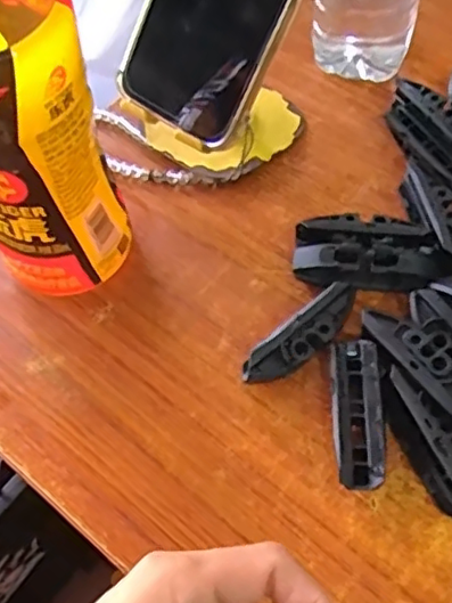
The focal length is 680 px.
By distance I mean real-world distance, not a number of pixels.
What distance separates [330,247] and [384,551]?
0.15 metres

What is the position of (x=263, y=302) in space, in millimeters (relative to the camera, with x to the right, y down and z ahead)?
(20, 1, 365)

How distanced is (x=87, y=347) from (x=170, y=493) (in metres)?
0.09

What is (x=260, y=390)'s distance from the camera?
1.091ft

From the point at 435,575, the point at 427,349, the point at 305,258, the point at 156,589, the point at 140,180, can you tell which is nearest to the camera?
the point at 156,589

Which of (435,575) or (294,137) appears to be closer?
(435,575)

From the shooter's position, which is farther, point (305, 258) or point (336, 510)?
point (305, 258)

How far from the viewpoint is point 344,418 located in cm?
30.6

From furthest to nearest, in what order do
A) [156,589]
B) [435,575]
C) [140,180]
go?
[140,180], [435,575], [156,589]

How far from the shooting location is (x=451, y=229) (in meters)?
0.36

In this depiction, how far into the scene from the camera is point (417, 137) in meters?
0.40

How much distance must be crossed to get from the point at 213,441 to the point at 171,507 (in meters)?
0.04

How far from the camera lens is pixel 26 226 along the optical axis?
329 millimetres

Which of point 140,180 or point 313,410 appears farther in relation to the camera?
point 140,180

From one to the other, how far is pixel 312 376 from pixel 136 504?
0.344 feet

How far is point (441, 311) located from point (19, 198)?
8.00 inches

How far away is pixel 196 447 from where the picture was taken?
32.0 cm

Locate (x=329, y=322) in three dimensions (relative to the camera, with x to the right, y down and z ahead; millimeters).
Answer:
(51, 10, 336)

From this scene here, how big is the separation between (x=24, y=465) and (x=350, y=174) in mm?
246

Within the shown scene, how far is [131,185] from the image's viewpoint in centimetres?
41.3

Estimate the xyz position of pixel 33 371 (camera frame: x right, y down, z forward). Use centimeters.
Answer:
(-9.8, 3.6, 34.7)

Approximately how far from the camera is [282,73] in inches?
18.21

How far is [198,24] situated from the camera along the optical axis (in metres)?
0.37
